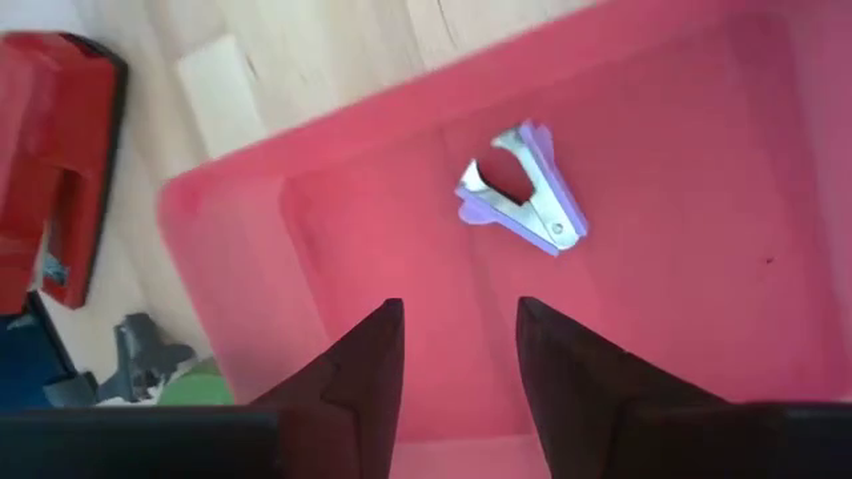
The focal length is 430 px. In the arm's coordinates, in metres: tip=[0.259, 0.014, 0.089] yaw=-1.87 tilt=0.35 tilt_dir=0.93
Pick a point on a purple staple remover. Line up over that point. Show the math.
Purple staple remover: pixel (545, 212)
Spot straight below the gripper: (515, 233)
Gap right in the picture ≈ 0.014 m
Gap up in the picture ≈ 0.013 m
Picture right, in the arm's axes = (cos(yaw), sin(yaw)) = (cos(-1.87), sin(-1.87)) = (-0.295, -0.956)
Picture up, in the arm's axes = (-sin(yaw), cos(yaw)) = (0.956, -0.295)
Move = gap right × picture right + gap up × picture up = 0.014 × (-0.295, -0.956) + 0.013 × (0.956, -0.295) = (0.008, -0.017) m
Goal = tip + move = (0.259, 0.014) + (0.008, -0.017) = (0.267, -0.003) m
Length of the move = √(0.008² + (-0.017)²) = 0.019 m
Lined up before moving (within 0.02 m)? 0.019 < 0.02, so yes
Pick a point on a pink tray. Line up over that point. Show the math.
Pink tray: pixel (692, 266)
Spot straight below the gripper: (515, 233)
Gap right in the picture ≈ 0.074 m
Gap up in the picture ≈ -0.010 m
Picture right, in the arm's axes = (cos(yaw), sin(yaw)) = (cos(-1.87), sin(-1.87)) = (-0.295, -0.956)
Picture up, in the arm's axes = (-sin(yaw), cos(yaw)) = (0.956, -0.295)
Move = gap right × picture right + gap up × picture up = 0.074 × (-0.295, -0.956) + (-0.010) × (0.956, -0.295) = (-0.031, -0.068) m
Goal = tip + move = (0.259, 0.014) + (-0.031, -0.068) = (0.228, -0.054) m
Length of the move = √((-0.031)² + (-0.068)²) = 0.075 m
Lined up before moving (within 0.02 m)? 0.075 ≥ 0.02, so no
